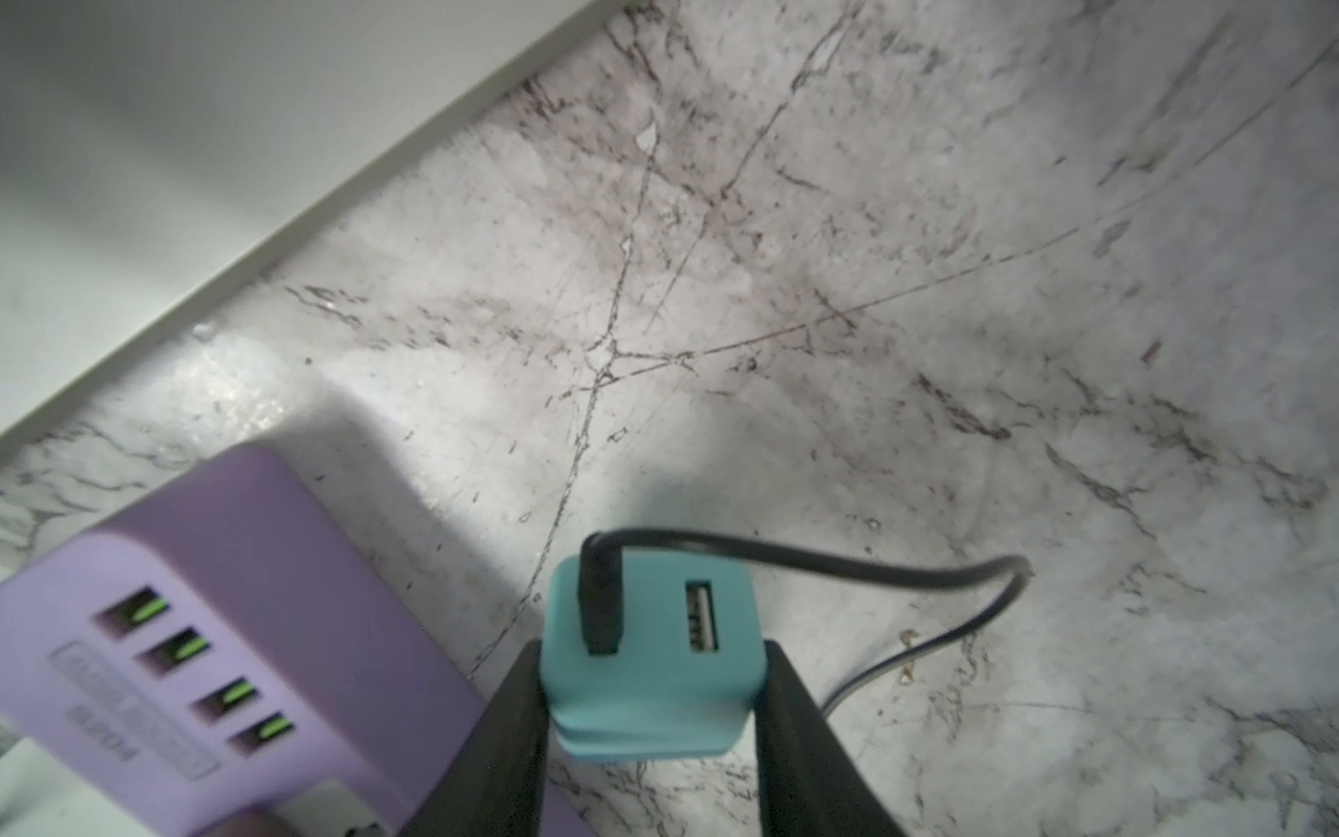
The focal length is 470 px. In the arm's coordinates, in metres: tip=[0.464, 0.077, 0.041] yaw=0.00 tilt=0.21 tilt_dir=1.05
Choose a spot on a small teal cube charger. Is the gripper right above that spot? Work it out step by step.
Small teal cube charger: at (653, 653)
Going straight down, the gripper lands at: (656, 674)
Gap right in the picture ≈ -0.001 m
Gap up in the picture ≈ 0.013 m
Picture right, in the arm's axes = (cos(yaw), sin(yaw)) = (cos(0.00), sin(0.00)) = (1.000, 0.000)
Picture up, in the arm's axes = (-sin(yaw), cos(yaw)) = (0.000, 1.000)
Move = gap right × picture right + gap up × picture up = -0.001 × (1.000, 0.000) + 0.013 × (0.000, 1.000) = (-0.001, 0.013) m
Goal = tip + move = (0.464, 0.077) + (-0.001, 0.013) = (0.463, 0.090) m
Distance to move = √((-0.001)² + 0.013²) = 0.013 m
Lined up (within 0.02 m)? 0.013 < 0.02, so yes
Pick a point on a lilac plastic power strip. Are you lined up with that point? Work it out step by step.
Lilac plastic power strip: at (217, 615)
Going straight down, the gripper lands at: (656, 674)
Gap right in the picture ≈ -0.076 m
Gap up in the picture ≈ 0.020 m
Picture right, in the arm's axes = (cos(yaw), sin(yaw)) = (cos(0.00), sin(0.00)) = (1.000, 0.000)
Picture up, in the arm's axes = (-sin(yaw), cos(yaw)) = (0.000, 1.000)
Move = gap right × picture right + gap up × picture up = -0.076 × (1.000, 0.000) + 0.020 × (0.000, 1.000) = (-0.076, 0.020) m
Goal = tip + move = (0.464, 0.077) + (-0.076, 0.020) = (0.388, 0.097) m
Distance to move = √((-0.076)² + 0.020²) = 0.079 m
Lined up (within 0.02 m)? 0.079 ≥ 0.02, so no
